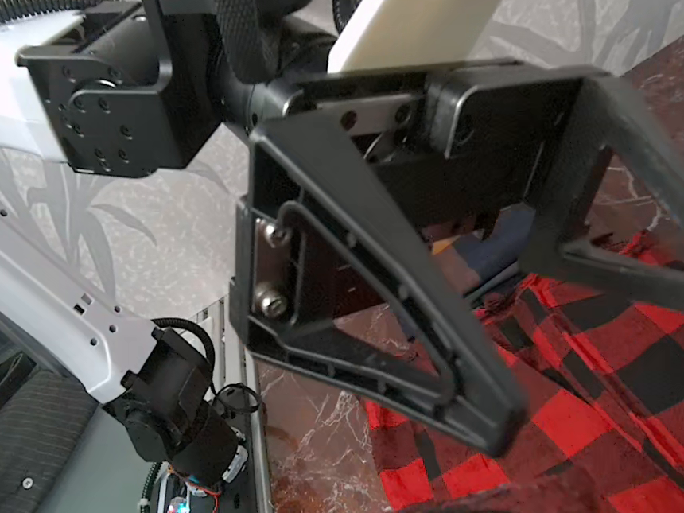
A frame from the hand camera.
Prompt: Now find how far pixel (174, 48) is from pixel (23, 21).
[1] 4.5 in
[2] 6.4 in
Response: 1

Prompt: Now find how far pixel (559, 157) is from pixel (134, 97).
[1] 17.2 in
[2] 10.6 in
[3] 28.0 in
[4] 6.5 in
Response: 4

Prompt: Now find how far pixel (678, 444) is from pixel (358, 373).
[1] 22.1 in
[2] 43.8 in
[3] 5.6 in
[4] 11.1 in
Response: 4

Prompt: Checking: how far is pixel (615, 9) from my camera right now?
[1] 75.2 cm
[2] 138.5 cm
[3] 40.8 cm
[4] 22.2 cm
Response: 1

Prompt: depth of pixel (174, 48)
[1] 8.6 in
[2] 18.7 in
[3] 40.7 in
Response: 1

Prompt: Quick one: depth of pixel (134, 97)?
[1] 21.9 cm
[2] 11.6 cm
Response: 1

